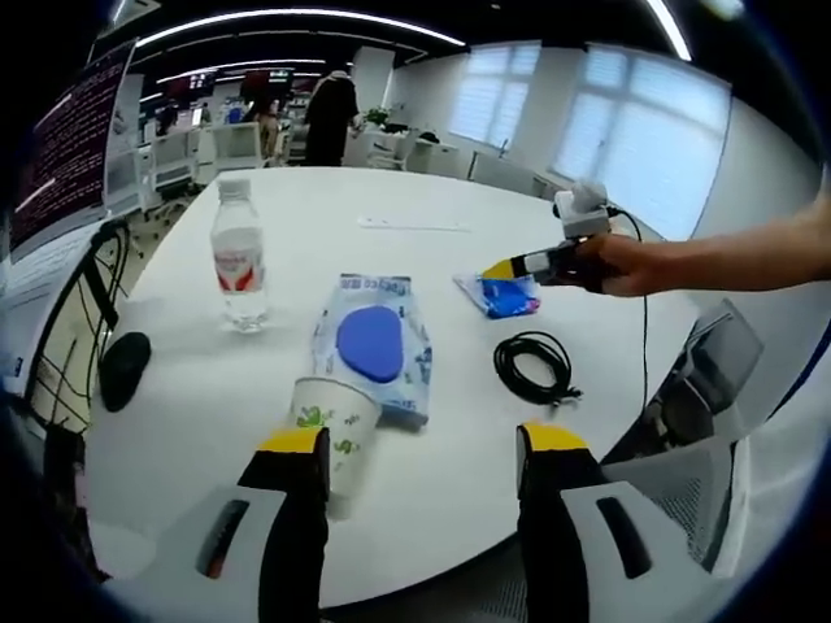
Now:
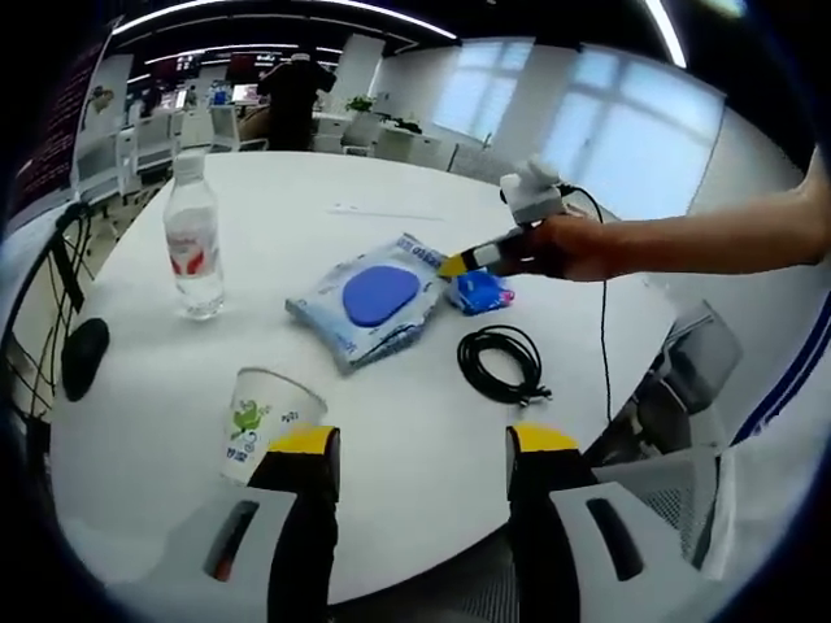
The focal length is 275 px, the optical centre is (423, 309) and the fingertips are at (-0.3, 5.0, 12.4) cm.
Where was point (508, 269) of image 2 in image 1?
[552, 278]
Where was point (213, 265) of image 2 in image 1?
[261, 281]
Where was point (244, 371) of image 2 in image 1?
[303, 380]
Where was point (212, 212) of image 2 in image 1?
[259, 231]
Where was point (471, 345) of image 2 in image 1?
[507, 351]
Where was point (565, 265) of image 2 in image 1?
[605, 279]
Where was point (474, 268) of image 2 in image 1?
[522, 273]
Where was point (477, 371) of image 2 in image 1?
[512, 375]
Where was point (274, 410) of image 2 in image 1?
[337, 415]
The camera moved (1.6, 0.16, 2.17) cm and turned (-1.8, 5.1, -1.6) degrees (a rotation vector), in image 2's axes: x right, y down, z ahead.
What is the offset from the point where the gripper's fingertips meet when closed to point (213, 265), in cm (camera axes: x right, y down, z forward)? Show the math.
Same point in image 1: (261, 281)
Lens distortion: too large to triangulate
Estimated depth ≈ 20.8 cm
Right of the camera ≈ -20.5 cm
Down from the camera ≈ -4.3 cm
Offset = (right, down, depth) - fingertips = (-20.5, -4.3, 20.8) - (-0.3, 5.0, 12.4) = (-20.2, -9.3, 8.4) cm
If I closed now, would that point be between the fingertips? no
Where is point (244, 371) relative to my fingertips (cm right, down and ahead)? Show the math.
Same point in image 1: (303, 380)
Lens distortion: too large to triangulate
Estimated depth ≈ 16.1 cm
Right of the camera ≈ -12.7 cm
Down from the camera ≈ 4.4 cm
Offset = (right, down, depth) - fingertips = (-12.7, 4.4, 16.1) - (-0.3, 5.0, 12.4) = (-12.4, -0.6, 3.7) cm
If I closed now, would that point be between the fingertips? no
